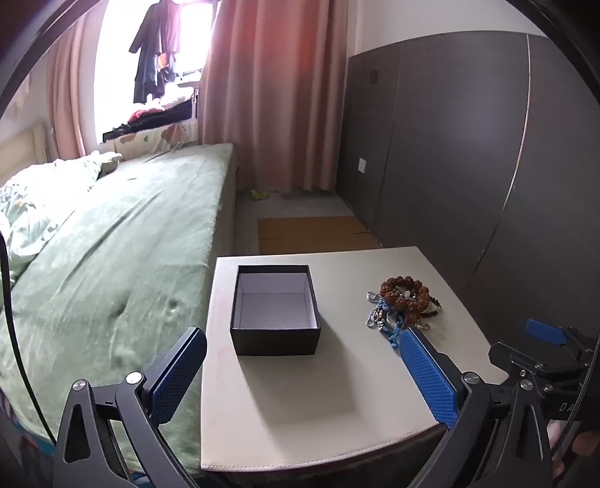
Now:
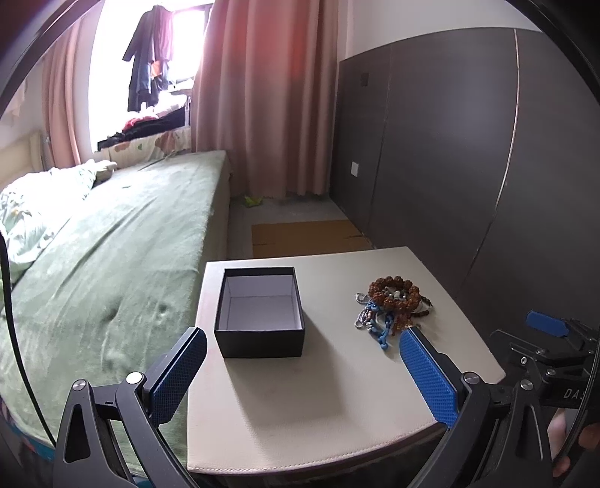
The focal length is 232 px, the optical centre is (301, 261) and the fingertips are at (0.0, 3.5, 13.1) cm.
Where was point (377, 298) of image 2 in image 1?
[388, 298]
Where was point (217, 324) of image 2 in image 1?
[232, 322]
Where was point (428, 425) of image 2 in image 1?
[431, 425]
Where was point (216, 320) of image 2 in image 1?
[232, 317]
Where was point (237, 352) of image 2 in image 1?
[251, 350]
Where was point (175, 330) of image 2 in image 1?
[186, 327]
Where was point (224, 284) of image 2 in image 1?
[238, 281]
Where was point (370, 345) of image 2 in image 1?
[381, 345]
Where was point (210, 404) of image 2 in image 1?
[224, 402]
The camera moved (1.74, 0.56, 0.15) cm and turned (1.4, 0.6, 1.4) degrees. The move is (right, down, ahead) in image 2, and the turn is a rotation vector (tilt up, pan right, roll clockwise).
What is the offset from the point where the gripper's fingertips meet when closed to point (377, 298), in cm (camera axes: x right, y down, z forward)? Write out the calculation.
Match in image 1: (388, 298)
Lens distortion: too large to triangulate
Depth by eye ≈ 31.6 cm
Right of the camera ≈ 10.7 cm
Down from the camera ≈ 5.4 cm
From the fingertips = (right, down, depth) - fingertips = (10.7, 5.4, 31.6) - (0.0, 3.5, 13.1) = (10.7, 1.9, 18.5) cm
If I closed now, would that point be between the fingertips? no
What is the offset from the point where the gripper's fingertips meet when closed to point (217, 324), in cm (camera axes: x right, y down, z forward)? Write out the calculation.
Match in image 1: (232, 322)
Lens distortion: too large to triangulate
Depth by eye ≈ 24.9 cm
Right of the camera ≈ -9.8 cm
Down from the camera ≈ 7.3 cm
From the fingertips = (right, down, depth) - fingertips = (-9.8, 7.3, 24.9) - (0.0, 3.5, 13.1) = (-9.8, 3.8, 11.8) cm
If I closed now, would that point be between the fingertips? no
